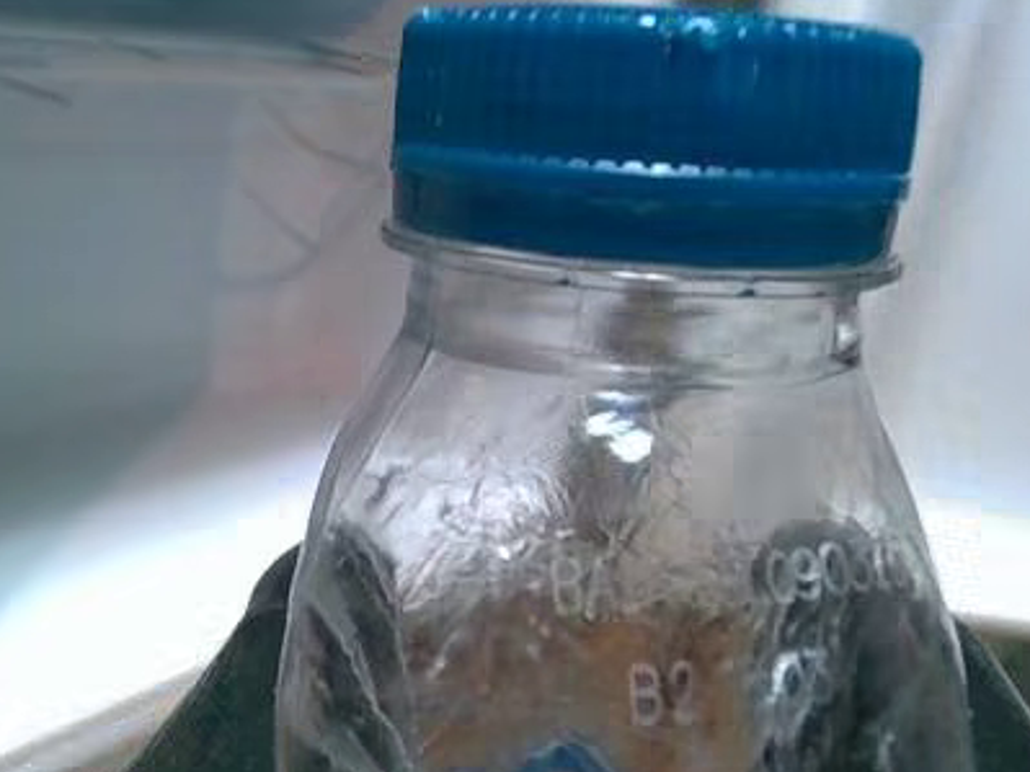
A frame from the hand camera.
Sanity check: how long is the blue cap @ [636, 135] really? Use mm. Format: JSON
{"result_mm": 33}
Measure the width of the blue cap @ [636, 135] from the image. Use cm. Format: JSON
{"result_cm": 1.5}
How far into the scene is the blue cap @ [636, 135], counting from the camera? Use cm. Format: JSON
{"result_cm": 6.1}
